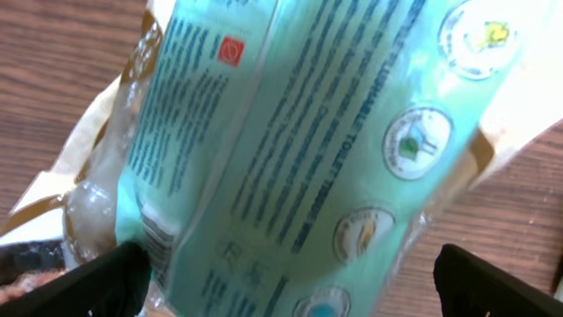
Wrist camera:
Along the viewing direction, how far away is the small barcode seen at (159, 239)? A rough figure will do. About 3 inches.
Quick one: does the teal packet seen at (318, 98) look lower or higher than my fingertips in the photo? Higher.
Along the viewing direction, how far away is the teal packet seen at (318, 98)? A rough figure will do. About 2 inches.
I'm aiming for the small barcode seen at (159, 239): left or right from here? Left.
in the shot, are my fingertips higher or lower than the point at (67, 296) Higher.
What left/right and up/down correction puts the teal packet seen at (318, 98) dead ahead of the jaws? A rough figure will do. 0 inches to the right, 2 inches up.
